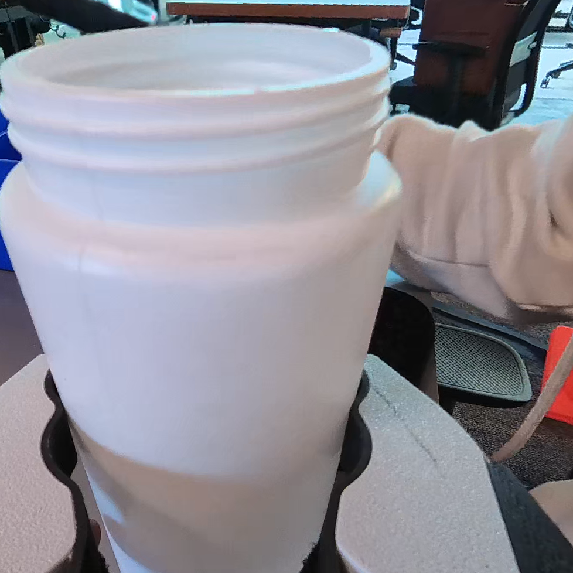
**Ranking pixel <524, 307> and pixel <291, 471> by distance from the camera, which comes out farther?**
Pixel <524, 307>, by depth.

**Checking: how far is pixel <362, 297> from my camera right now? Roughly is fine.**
Looks like 8cm.

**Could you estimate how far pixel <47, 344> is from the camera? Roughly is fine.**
It's roughly 8cm from the lens.

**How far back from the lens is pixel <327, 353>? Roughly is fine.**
Depth: 8cm.

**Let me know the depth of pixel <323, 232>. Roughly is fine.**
Estimated at 7cm.

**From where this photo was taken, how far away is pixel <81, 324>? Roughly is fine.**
The camera is 7cm from pixel <81, 324>.

